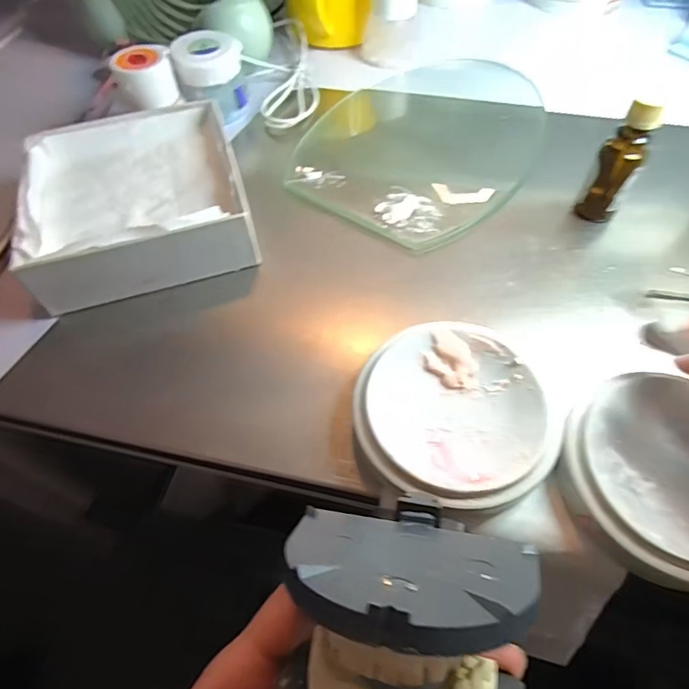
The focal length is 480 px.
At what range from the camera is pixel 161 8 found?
39.2 centimetres

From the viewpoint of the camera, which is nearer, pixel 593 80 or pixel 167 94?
pixel 167 94

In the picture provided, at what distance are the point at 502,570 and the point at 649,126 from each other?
251 mm

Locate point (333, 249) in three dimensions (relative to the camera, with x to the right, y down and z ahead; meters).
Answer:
(-0.007, -0.060, 0.299)

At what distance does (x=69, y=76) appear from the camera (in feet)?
1.555

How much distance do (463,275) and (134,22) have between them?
1.182 feet

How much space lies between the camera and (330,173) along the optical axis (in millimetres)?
331

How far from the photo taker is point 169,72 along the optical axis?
0.330 metres

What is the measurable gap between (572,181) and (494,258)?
0.099 m

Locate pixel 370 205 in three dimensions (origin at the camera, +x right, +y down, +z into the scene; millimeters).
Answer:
(17, -91, 312)

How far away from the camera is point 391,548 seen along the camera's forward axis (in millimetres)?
135

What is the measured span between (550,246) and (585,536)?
0.173 meters

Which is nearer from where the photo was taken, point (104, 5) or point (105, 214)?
point (105, 214)

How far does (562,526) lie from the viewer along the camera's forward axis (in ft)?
0.671

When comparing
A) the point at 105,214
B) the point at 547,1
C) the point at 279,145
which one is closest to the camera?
the point at 105,214

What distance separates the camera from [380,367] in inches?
9.00

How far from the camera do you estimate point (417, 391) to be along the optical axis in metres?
0.228

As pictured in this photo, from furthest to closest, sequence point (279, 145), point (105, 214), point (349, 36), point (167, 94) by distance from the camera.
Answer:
point (349, 36), point (279, 145), point (167, 94), point (105, 214)

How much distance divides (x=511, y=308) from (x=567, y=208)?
0.099m

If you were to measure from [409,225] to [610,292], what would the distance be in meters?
0.125

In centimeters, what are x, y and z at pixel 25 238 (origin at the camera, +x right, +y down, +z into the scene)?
(-17.0, -5.7, 25.5)

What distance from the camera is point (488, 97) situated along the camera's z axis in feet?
1.280

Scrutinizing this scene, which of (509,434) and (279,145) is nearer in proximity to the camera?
(509,434)
